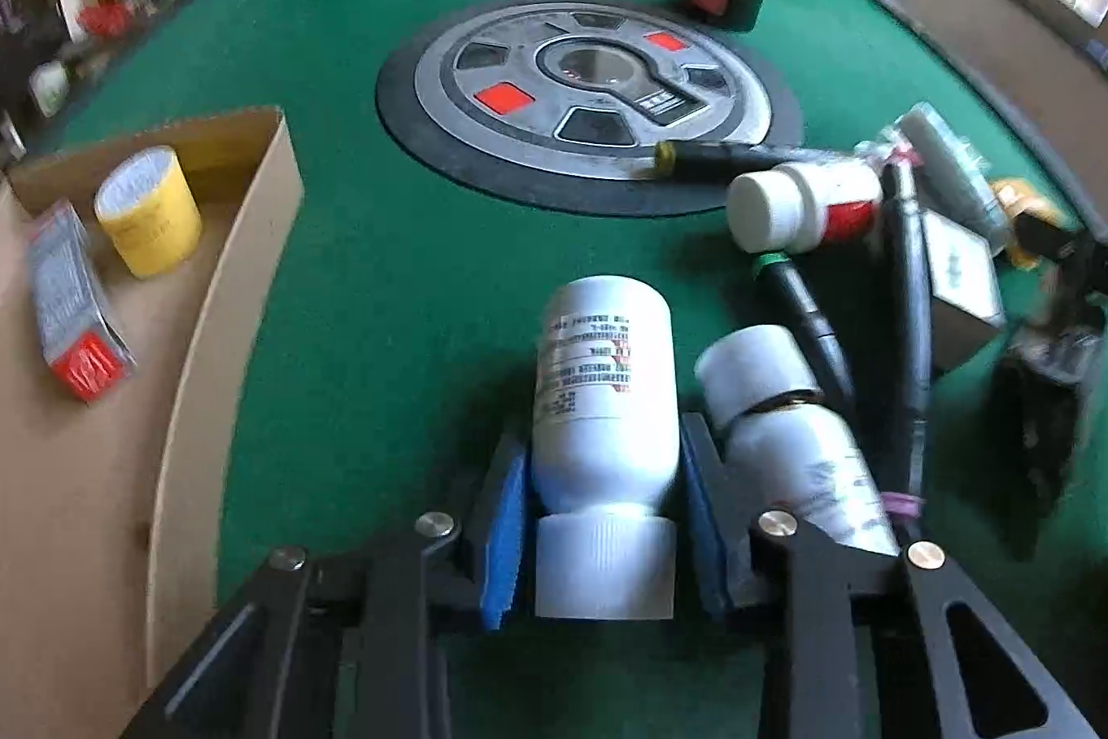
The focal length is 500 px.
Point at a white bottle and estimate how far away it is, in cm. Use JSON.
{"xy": [605, 435], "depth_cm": 9.2}
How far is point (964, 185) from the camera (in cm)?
17.5
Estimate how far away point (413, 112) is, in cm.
20.6
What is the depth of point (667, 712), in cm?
9.0
